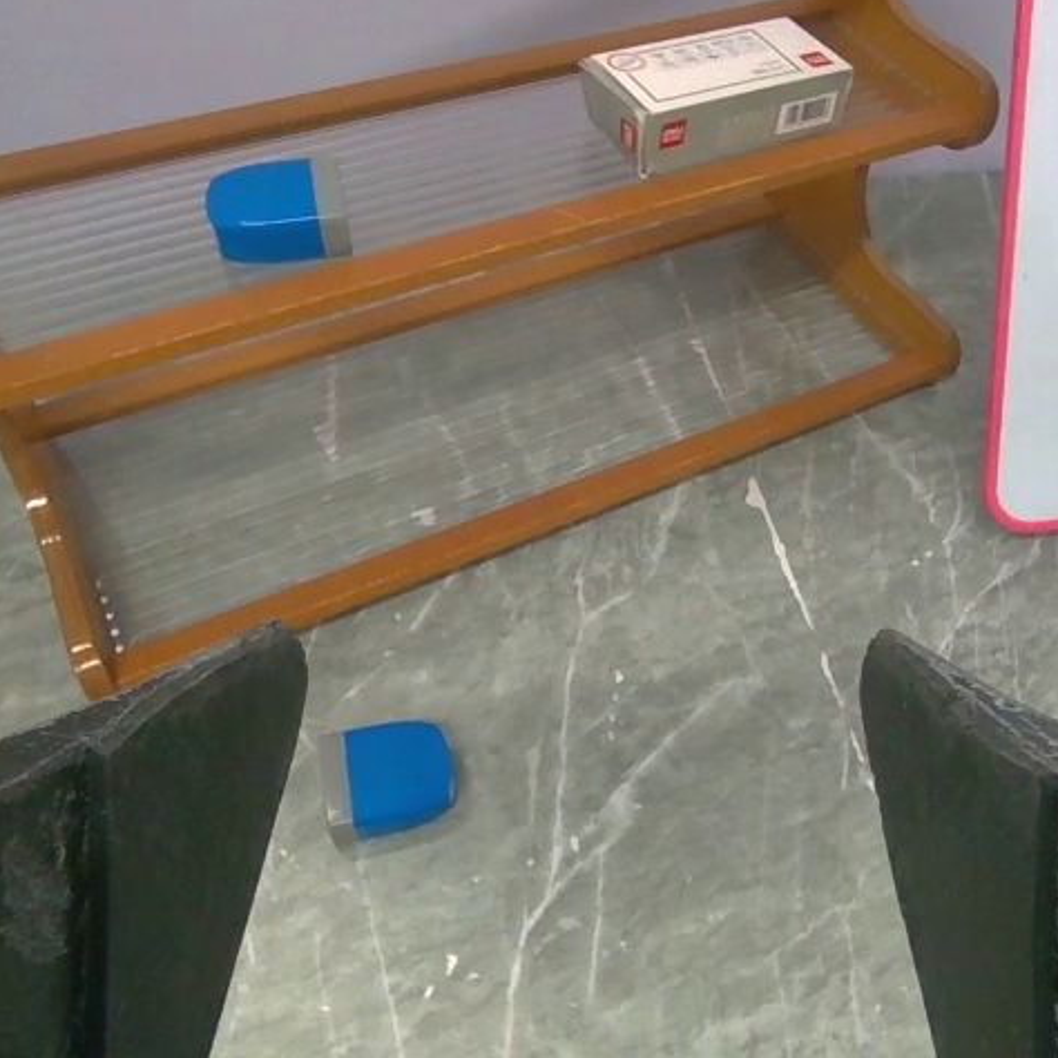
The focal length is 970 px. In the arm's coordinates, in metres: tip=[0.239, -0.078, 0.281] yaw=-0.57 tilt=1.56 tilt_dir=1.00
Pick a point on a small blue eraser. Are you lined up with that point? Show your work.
Small blue eraser: pixel (396, 777)
Going straight down, the gripper lands at: (535, 1024)
Error right in the picture ≈ -0.063 m
Error up in the picture ≈ 0.087 m
Picture right, in the arm's axes = (cos(yaw), sin(yaw)) = (cos(-0.57), sin(-0.57)) = (0.842, -0.540)
Picture up, in the arm's axes = (-sin(yaw), cos(yaw)) = (0.540, 0.842)
Move = error right * picture right + error up * picture up = -0.063 * (0.842, -0.540) + 0.087 * (0.540, 0.842) = (-0.006, 0.107) m
Goal = tip + move = (0.239, -0.078) + (-0.006, 0.107) = (0.233, 0.029) m
Distance to move = sqrt((-0.006)^2 + 0.107^2) = 0.107 m
Lined up (within 0.02 m)? 0.107 >= 0.02, so no
